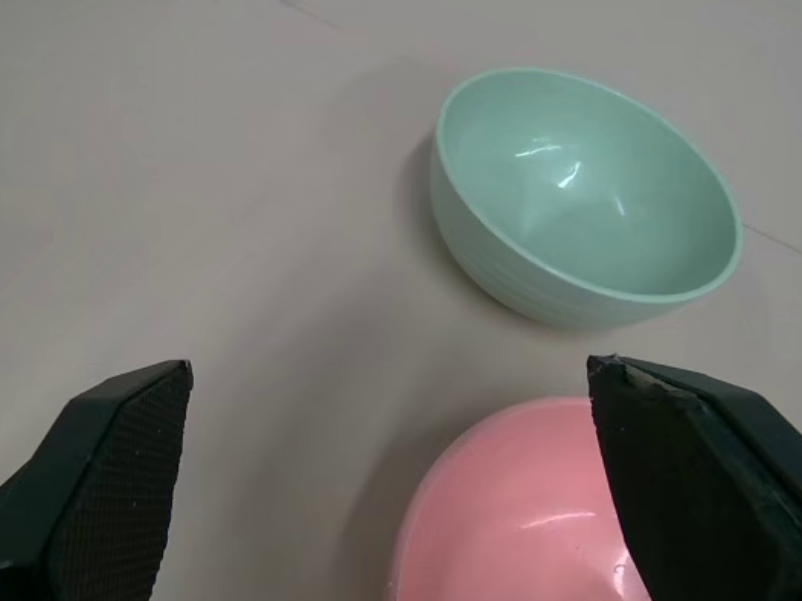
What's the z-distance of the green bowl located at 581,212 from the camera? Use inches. 11.5 inches
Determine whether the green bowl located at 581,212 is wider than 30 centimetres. no
